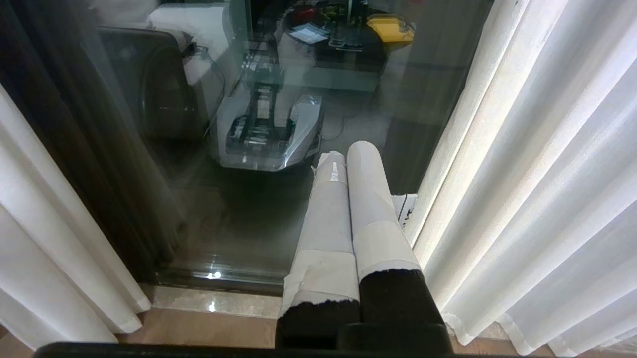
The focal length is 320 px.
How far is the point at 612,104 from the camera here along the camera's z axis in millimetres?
467

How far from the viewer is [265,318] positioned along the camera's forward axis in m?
1.085

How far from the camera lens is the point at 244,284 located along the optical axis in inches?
45.12

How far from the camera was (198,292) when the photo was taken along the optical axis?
3.747 feet

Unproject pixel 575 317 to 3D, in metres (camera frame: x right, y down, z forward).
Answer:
(0.696, 0.377, 0.861)

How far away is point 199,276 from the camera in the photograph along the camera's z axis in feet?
3.756

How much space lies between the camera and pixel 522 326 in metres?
1.027

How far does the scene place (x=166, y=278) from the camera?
3.742 ft

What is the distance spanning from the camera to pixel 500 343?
1.079m

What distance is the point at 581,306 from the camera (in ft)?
2.741
